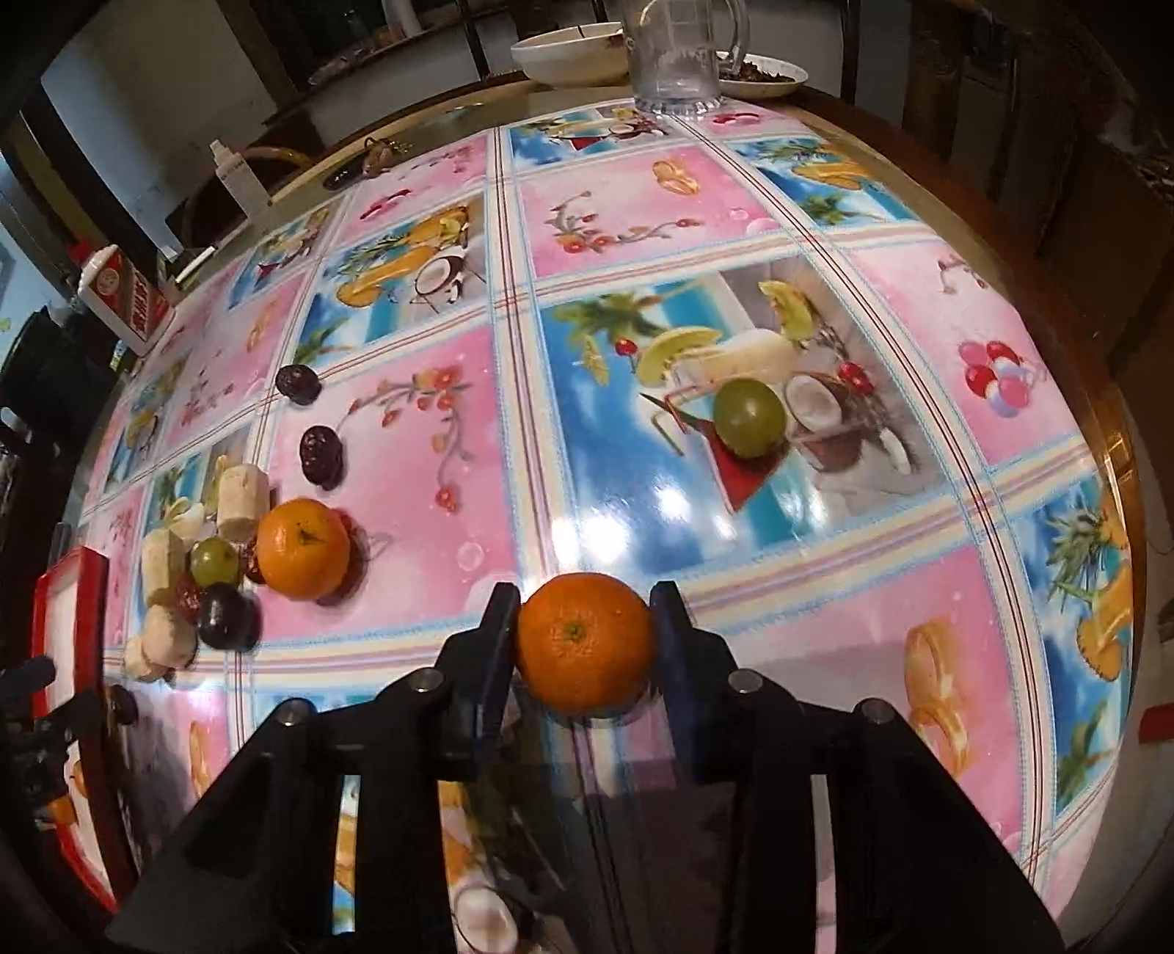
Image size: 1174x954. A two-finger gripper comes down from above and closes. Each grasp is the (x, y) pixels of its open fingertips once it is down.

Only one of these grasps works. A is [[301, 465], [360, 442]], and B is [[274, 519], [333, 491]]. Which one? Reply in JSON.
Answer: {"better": "A", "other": "slips"}

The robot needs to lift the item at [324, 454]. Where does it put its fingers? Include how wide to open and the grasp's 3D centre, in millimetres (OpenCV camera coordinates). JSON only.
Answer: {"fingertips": [[298, 478], [362, 445]], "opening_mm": 37, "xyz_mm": [-108, -9, 170]}

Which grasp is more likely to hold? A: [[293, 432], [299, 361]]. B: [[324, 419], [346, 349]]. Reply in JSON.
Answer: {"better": "A", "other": "misses"}

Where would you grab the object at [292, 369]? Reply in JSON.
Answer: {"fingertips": [[291, 419], [312, 363]]}

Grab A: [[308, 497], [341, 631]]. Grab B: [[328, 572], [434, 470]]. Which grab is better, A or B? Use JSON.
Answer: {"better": "A", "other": "finger_hits_object"}

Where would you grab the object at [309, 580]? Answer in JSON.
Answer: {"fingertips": [[294, 630], [349, 488]]}

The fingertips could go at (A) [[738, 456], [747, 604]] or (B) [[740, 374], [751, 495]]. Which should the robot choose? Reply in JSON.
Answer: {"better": "B", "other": "finger_hits_object"}

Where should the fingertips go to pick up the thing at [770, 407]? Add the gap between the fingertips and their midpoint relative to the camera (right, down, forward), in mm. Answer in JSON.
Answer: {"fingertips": [[679, 413], [814, 447]], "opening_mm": 46, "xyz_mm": [53, -17, 138]}

